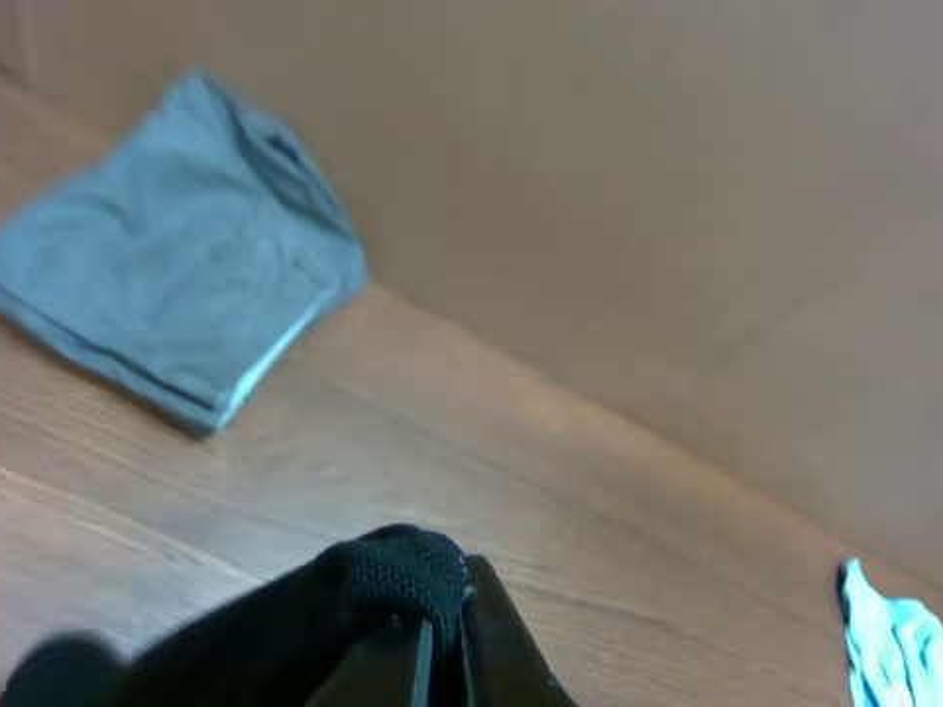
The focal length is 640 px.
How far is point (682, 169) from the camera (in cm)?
57.3
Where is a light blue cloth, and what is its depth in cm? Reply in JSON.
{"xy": [910, 668], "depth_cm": 85.3}
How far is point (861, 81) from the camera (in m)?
0.48
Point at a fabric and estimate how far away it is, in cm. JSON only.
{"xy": [173, 264], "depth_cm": 58.3}
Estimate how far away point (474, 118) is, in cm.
58.2
